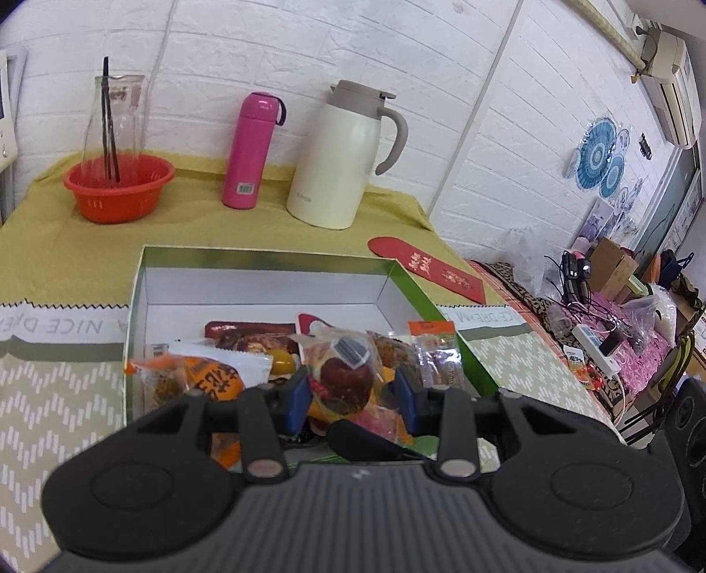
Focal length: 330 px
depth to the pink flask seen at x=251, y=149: 47.0 centimetres
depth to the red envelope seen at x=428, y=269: 56.8 centimetres
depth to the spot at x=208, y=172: 51.3 centimetres
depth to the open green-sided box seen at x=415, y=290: 35.6 centimetres
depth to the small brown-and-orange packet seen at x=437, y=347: 26.0 centimetres
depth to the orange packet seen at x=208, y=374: 15.3 centimetres
